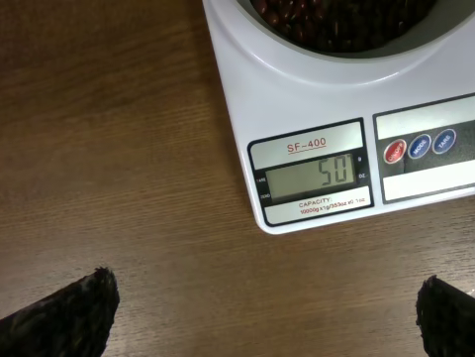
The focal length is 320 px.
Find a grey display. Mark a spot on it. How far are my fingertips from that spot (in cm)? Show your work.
Where the fingertips would meet: pixel (270, 293), depth ≈ 9.5 cm
Grey display: pixel (316, 175), depth ≈ 19.3 cm
Forward = object depth - fingertip depth = 19.3 - 9.5 = 9.8 cm
Right of the fingertips ≈ 2.6 cm
Down from the fingertips ≈ -3.6 cm
Distance = sqrt(forward^2 + right^2 + down^2) = sqrt(9.8^2 + 2.6^2 + (-3.6)^2) = 10.8 cm
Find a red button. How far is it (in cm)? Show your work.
Position in the image: (397, 148)
Opposite edges: (387, 163), (402, 140)
Apparent size = sqrt((402 - 387)^2 + (163 - 140)^2) = 27 px
Physical size ≈ 1.6 cm
Distance = focal length * physical size / apparent size = 320 * 1.6 / 27 = 19.0 cm
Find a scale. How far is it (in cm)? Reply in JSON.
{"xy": [368, 127], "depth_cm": 18.5}
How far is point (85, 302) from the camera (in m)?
0.079
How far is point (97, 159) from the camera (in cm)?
21.3
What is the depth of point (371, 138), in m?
0.187
